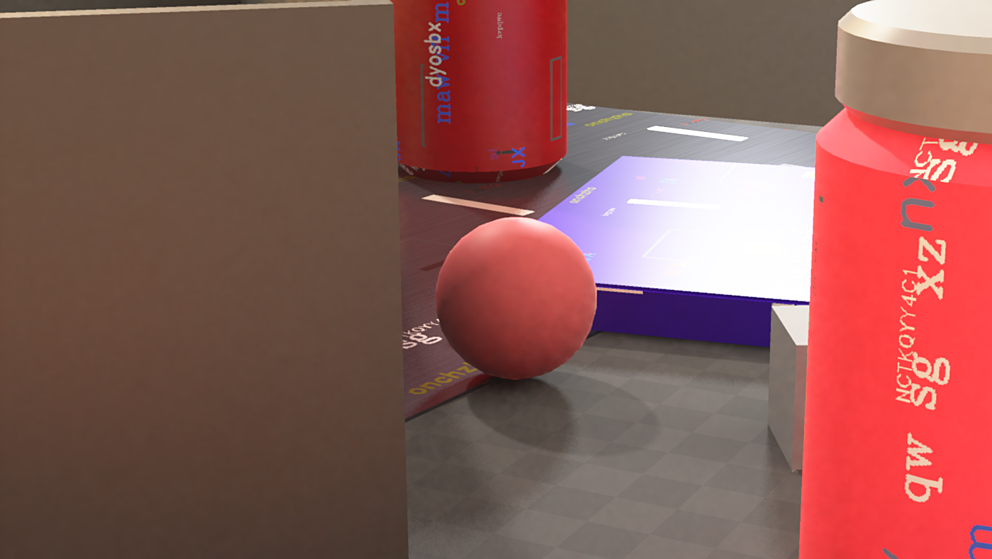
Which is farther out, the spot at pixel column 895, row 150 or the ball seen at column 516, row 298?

Of the two, the spot at pixel column 895, row 150 and the ball seen at column 516, row 298, the farther is the ball seen at column 516, row 298.

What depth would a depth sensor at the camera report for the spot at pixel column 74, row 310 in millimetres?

Relative to the camera, the spot at pixel column 74, row 310 sits at a depth of 278 mm.

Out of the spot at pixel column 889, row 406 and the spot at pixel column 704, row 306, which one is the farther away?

Comparing the spot at pixel column 889, row 406 with the spot at pixel column 704, row 306, the object at greater depth is the spot at pixel column 704, row 306.

